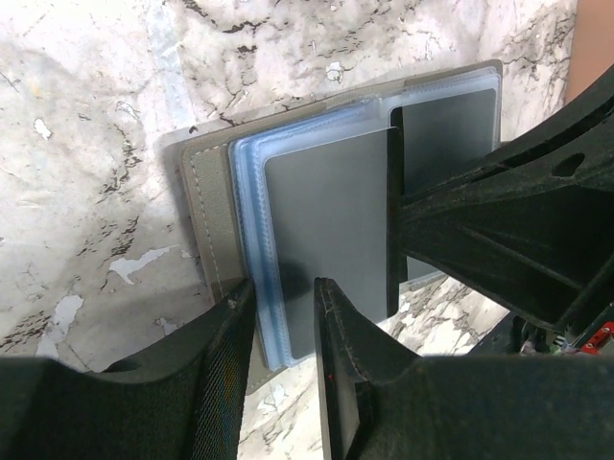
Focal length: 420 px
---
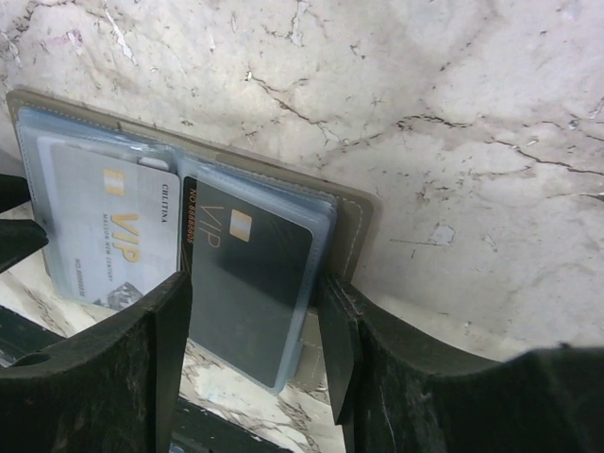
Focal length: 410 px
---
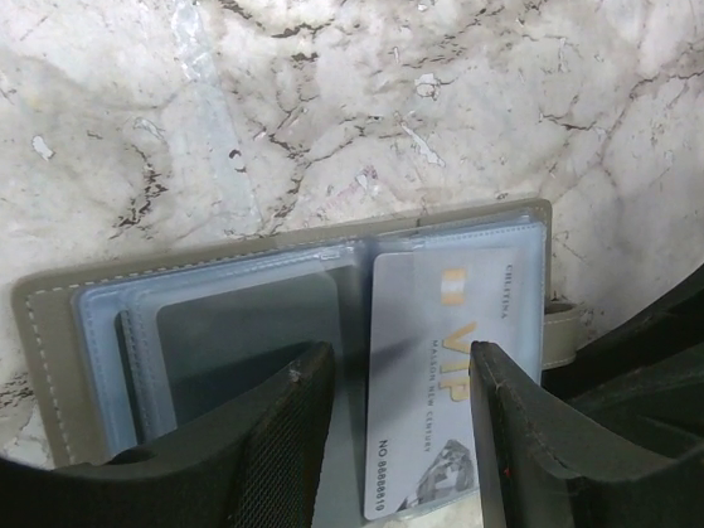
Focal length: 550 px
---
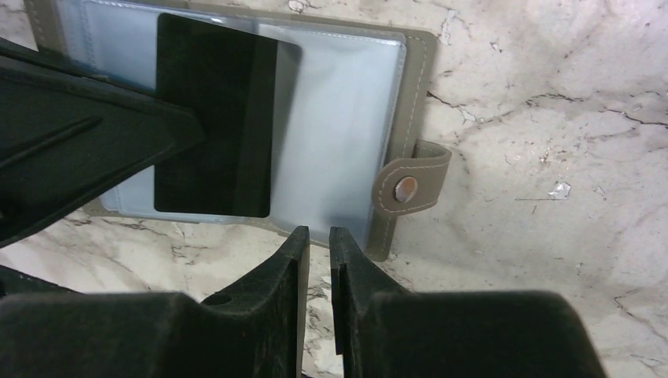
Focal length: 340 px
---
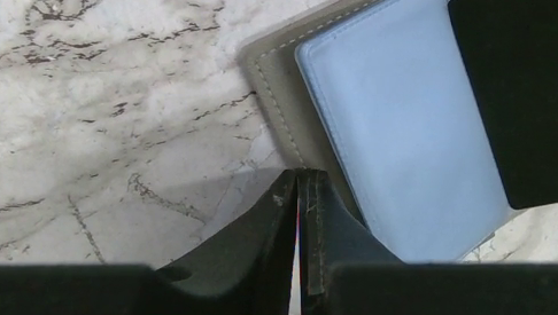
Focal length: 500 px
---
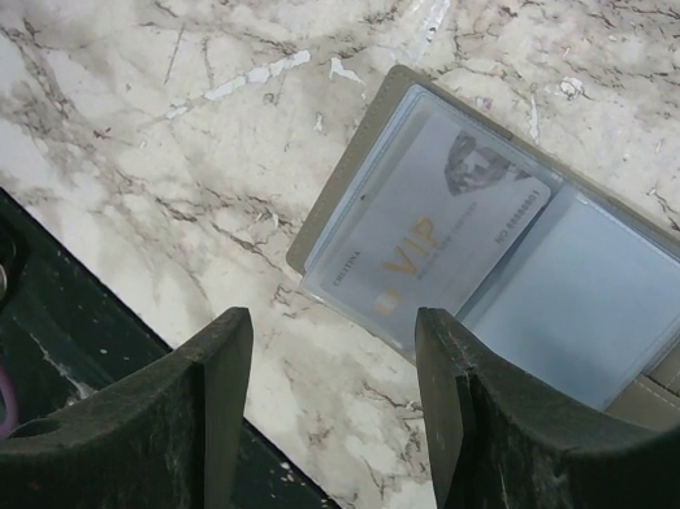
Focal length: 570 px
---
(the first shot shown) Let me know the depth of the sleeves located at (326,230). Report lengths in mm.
157 mm
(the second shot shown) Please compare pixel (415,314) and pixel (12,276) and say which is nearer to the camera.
pixel (415,314)
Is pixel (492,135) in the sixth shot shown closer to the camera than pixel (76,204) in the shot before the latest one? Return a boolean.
false
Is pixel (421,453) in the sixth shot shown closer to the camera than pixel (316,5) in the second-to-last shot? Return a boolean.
false
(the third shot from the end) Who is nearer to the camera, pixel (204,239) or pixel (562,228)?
pixel (562,228)
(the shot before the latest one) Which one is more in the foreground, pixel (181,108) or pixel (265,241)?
pixel (265,241)
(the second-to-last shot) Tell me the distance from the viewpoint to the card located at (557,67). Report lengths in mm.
143 mm
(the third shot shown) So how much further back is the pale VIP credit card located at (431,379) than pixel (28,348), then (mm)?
38 mm
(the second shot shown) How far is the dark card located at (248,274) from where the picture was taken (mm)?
154 mm
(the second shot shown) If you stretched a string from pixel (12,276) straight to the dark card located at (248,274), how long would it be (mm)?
186 mm
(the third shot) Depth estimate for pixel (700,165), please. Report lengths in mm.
235 mm
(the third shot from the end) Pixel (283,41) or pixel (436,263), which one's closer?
pixel (283,41)
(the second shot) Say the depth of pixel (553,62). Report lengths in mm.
105 mm
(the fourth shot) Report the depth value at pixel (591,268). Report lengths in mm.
147 mm
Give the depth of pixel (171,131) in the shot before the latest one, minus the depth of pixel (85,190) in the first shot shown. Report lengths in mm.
29 mm
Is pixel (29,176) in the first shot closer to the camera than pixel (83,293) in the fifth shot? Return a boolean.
false
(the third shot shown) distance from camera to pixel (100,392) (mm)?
135 mm
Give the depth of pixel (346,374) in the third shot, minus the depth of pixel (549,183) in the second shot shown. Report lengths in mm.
39 mm
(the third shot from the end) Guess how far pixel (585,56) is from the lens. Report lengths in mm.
118 mm
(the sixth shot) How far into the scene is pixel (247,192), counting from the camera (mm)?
281 mm
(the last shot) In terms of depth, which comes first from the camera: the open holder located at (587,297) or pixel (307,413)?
the open holder located at (587,297)
